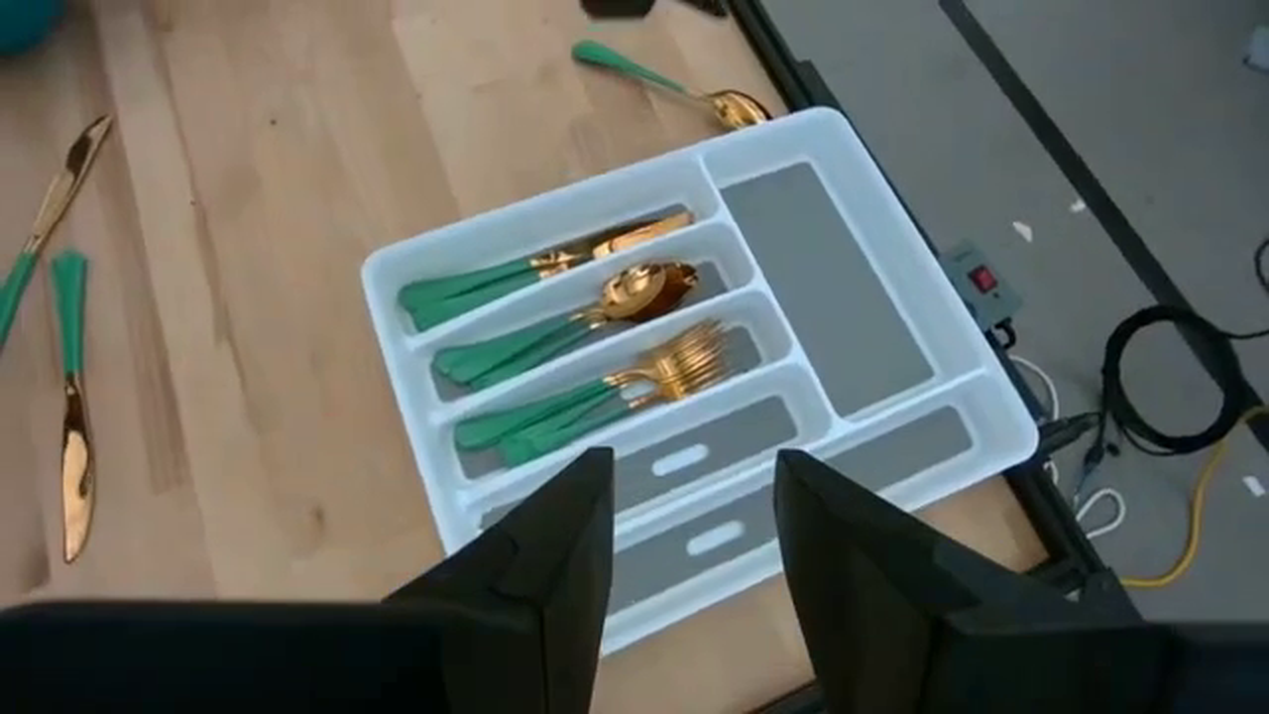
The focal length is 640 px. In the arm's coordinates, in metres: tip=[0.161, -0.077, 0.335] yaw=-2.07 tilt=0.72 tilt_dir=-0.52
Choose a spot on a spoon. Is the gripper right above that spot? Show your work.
Spoon: at (645, 290)
Where the gripper would land: (640, 569)
Gap right in the picture ≈ 0.001 m
Gap up in the picture ≈ 0.190 m
Picture right, in the arm's axes = (cos(yaw), sin(yaw)) = (cos(-2.07), sin(-2.07)) = (-0.479, -0.878)
Picture up, in the arm's axes = (-sin(yaw), cos(yaw)) = (0.878, -0.479)
Move = gap right × picture right + gap up × picture up = 0.001 × (-0.479, -0.878) + 0.190 × (0.878, -0.479) = (0.166, -0.092) m
New position = tip + move = (0.161, -0.077) + (0.166, -0.092) = (0.327, -0.169) m
Length of the move = √(0.166² + (-0.092)²) = 0.190 m
Lined up (within 0.02 m)? 0.190 ≥ 0.02, so no
